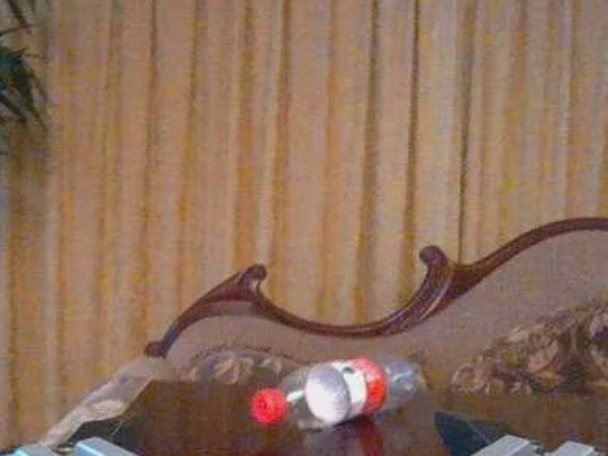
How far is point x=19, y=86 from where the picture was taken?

Close to 192.9cm.

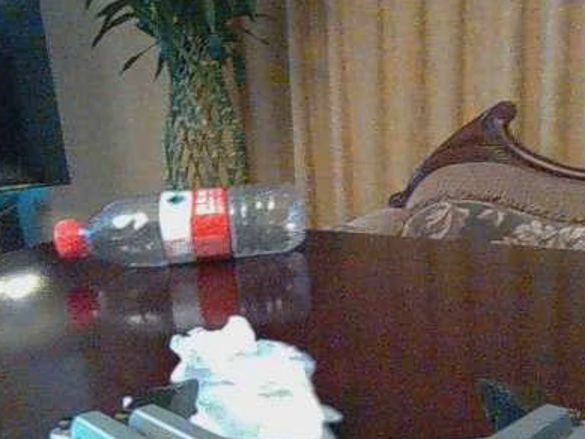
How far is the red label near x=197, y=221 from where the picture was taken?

Close to 48.5cm.

